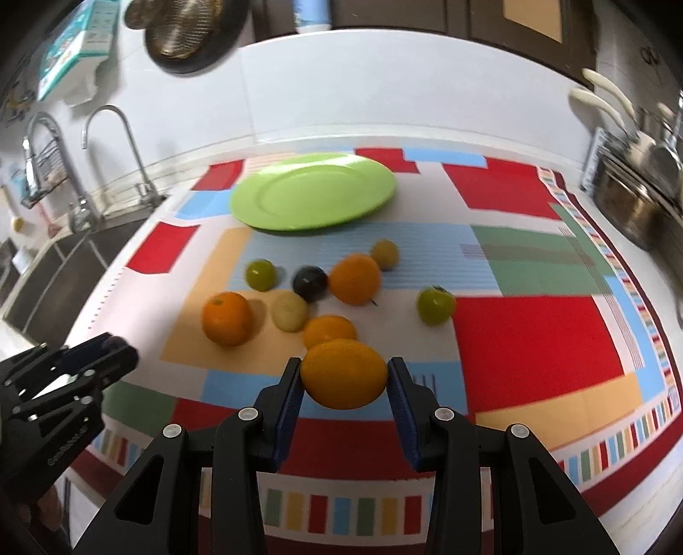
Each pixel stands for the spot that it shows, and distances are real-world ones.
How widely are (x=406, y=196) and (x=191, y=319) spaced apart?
0.289m

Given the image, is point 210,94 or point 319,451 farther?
point 210,94

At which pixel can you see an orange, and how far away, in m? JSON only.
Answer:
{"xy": [344, 374], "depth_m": 0.103}

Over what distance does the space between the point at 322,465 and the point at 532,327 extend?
192mm

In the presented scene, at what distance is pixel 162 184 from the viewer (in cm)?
45.8

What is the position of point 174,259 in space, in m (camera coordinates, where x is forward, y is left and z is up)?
(0.266, 0.206, 0.041)

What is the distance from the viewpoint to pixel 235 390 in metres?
0.163

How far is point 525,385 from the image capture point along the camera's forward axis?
0.489ft

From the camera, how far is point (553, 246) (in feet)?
0.813

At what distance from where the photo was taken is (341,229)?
0.276m

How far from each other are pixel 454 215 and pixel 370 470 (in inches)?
11.09

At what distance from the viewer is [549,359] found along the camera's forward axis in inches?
6.24

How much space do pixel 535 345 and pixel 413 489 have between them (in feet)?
0.474

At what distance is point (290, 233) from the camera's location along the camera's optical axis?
27.7cm

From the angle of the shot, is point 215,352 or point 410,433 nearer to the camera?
point 410,433

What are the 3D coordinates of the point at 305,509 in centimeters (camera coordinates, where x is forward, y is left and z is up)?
(11.1, 2.3, -12.2)

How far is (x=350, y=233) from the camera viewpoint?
27.1cm
